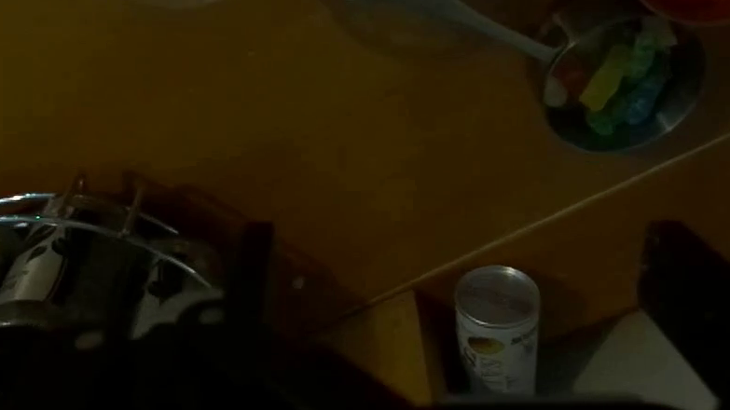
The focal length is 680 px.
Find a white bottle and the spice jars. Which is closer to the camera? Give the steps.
White bottle: pixel (496, 327), depth ≈ 31.8 cm
Spice jars: pixel (33, 280), depth ≈ 25.6 cm
Comparison: 25.6 < 31.8
Answer: spice jars
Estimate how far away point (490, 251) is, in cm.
34.2
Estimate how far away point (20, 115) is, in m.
0.298
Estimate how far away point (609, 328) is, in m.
0.377
